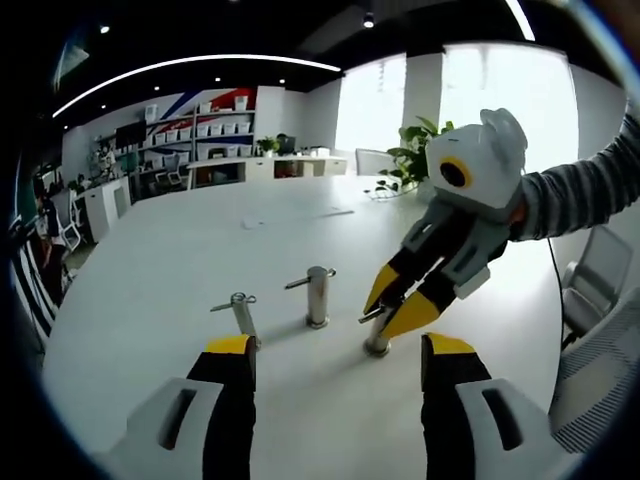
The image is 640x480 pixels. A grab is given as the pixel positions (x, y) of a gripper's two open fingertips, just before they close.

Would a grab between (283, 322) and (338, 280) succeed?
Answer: Yes

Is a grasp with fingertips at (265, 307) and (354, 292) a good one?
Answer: Yes

